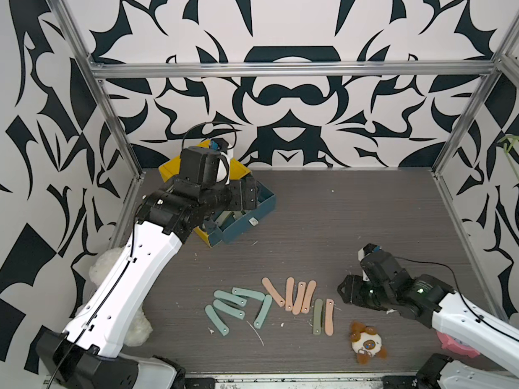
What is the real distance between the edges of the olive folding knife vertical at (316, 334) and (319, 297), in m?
0.095
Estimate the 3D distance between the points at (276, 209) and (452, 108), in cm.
69.3
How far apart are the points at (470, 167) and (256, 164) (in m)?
0.759
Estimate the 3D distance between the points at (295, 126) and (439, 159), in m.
0.576
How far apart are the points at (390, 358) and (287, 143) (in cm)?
76.1
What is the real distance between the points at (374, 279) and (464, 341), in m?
0.177
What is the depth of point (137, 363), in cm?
48.8
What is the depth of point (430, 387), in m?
0.660
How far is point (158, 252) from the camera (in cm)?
45.4
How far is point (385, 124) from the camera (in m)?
1.132
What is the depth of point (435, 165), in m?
1.260
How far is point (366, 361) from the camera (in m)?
0.788
